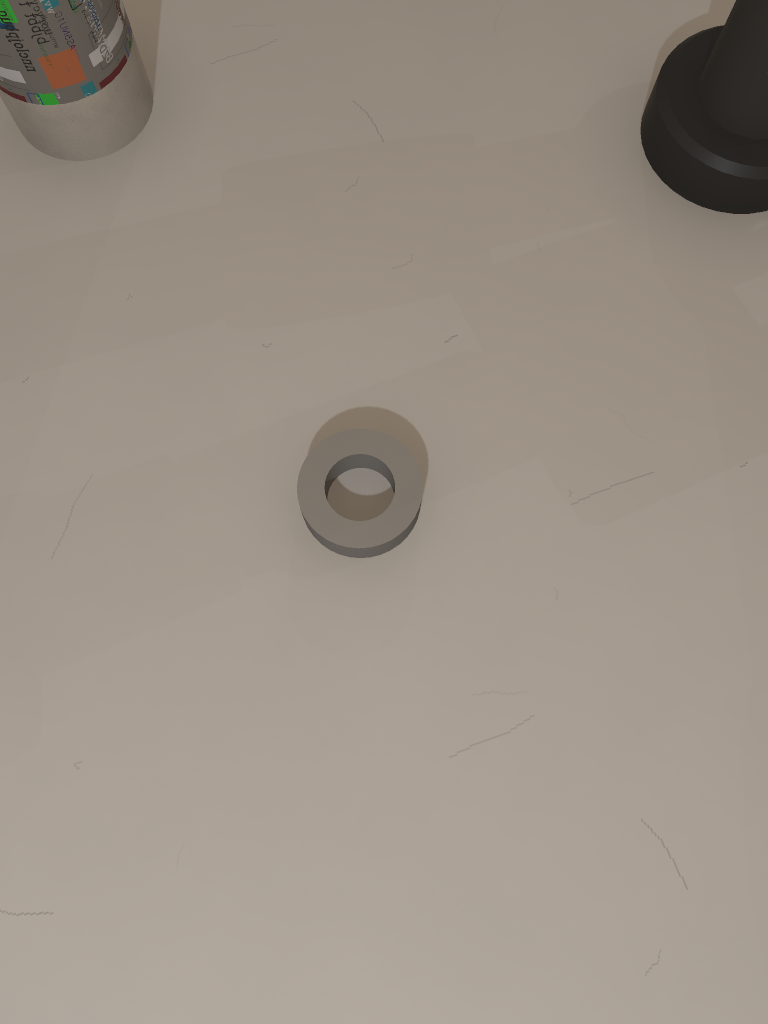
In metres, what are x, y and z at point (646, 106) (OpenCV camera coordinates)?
(0.140, -0.217, 0.440)

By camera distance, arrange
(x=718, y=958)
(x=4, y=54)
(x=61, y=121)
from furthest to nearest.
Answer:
(x=61, y=121)
(x=4, y=54)
(x=718, y=958)

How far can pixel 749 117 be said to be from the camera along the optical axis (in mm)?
397

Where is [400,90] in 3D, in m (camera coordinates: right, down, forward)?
(0.009, -0.235, 0.458)

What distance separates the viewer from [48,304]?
42.0 cm

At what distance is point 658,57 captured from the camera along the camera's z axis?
1.525ft

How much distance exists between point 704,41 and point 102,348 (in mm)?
347

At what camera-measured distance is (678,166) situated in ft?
1.381

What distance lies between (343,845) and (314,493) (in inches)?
5.98

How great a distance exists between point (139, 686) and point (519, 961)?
197 mm

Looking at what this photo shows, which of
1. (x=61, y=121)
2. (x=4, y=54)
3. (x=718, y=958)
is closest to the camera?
(x=718, y=958)

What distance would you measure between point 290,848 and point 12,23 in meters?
0.378

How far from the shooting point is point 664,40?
46.8cm

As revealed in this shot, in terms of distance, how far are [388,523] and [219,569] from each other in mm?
82

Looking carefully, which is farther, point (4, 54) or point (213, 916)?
point (4, 54)

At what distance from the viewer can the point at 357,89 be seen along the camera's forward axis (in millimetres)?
458

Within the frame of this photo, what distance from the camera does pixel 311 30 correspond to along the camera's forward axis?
47.0cm

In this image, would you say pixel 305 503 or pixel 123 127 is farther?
pixel 123 127

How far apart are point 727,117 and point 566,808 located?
0.337 metres

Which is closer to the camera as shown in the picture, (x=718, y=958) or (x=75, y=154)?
(x=718, y=958)

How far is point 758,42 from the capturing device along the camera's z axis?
36.4cm

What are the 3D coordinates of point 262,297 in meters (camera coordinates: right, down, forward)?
(-0.062, -0.110, 0.421)

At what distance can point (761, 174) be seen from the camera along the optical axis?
404 millimetres
